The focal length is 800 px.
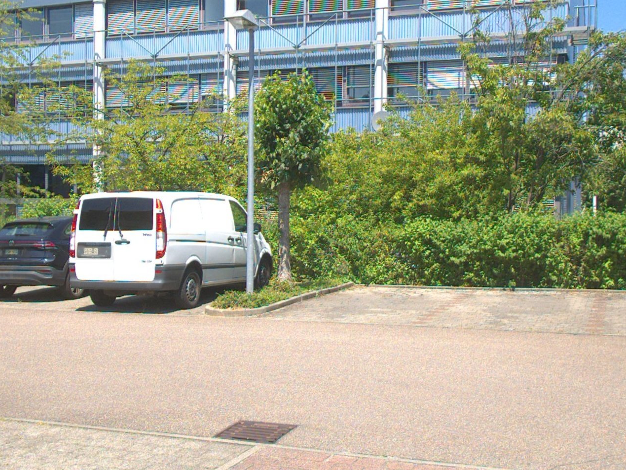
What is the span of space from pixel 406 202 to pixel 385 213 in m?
1.66

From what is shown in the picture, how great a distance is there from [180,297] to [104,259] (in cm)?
136

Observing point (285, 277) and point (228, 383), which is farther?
point (285, 277)

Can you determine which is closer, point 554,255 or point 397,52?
point 554,255

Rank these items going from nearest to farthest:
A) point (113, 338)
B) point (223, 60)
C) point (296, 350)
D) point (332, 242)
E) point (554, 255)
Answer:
point (296, 350), point (113, 338), point (554, 255), point (332, 242), point (223, 60)

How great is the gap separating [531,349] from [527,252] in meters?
6.86

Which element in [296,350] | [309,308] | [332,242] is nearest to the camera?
[296,350]

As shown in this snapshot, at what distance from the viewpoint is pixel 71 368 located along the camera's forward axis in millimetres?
8578

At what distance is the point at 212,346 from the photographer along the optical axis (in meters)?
9.63

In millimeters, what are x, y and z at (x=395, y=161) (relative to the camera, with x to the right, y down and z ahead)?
(1874, -1594, 18144)

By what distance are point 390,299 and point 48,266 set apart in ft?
20.2

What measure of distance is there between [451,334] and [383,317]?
1755mm

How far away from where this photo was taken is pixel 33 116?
100 feet

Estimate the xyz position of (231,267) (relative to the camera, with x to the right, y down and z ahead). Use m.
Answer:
(-1.51, 0.56, 14.69)

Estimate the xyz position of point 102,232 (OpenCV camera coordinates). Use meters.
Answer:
(-3.41, -0.04, 12.87)

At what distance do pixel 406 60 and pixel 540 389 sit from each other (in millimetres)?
22223

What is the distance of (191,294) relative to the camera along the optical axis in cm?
1328

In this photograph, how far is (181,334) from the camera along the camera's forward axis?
10.5 meters

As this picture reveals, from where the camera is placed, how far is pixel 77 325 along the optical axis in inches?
458

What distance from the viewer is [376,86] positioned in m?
28.1

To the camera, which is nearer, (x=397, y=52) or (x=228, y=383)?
(x=228, y=383)

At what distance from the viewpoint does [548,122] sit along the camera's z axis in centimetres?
1614

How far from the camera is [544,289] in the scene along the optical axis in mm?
15391
